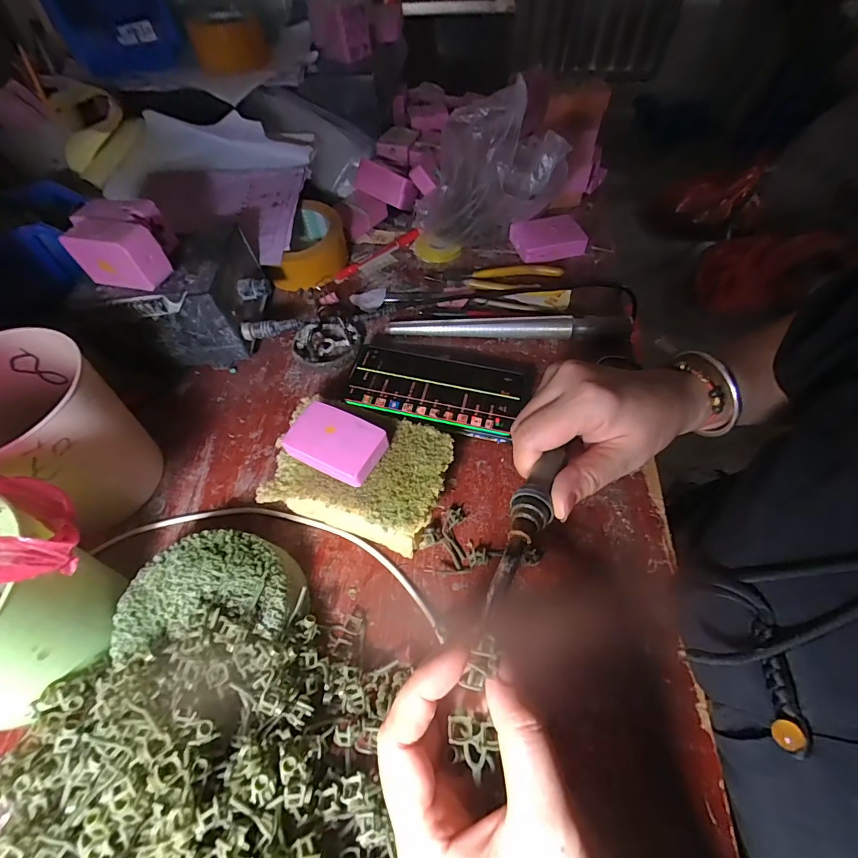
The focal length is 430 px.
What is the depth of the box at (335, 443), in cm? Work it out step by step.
Opposite edges: (294, 421), (377, 463)
Real size across the view ≈ 6.8 cm
Size in the image = sqrt((377 - 294)^2 + (463 - 421)^2) = 93 px
Distance from the camera = focal length * real size / size in the image = 430 * 6.8 / 93 = 31.4 cm
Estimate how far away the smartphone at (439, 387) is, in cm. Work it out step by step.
Opposite edges: (352, 366), (523, 408)
Real size across the view ≈ 16.0 cm
Size in the image = sqrt((523 - 352)^2 + (408 - 366)^2) = 176 px
Distance from the camera = focal length * real size / size in the image = 430 * 16.0 / 176 = 39.1 cm
